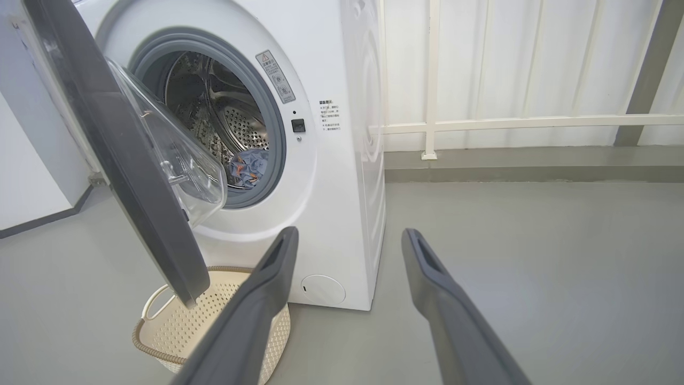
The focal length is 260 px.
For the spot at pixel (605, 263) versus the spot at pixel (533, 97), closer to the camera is the spot at pixel (605, 263).
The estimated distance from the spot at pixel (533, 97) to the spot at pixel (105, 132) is 133 cm.
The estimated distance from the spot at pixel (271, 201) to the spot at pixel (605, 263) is 84 cm.
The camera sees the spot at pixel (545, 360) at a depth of 47 cm.
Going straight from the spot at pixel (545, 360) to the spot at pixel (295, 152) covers 60 cm.
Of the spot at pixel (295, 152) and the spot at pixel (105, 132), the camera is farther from the spot at pixel (295, 152).
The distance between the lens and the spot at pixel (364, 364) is 51 cm.
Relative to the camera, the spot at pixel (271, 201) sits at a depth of 53 cm.
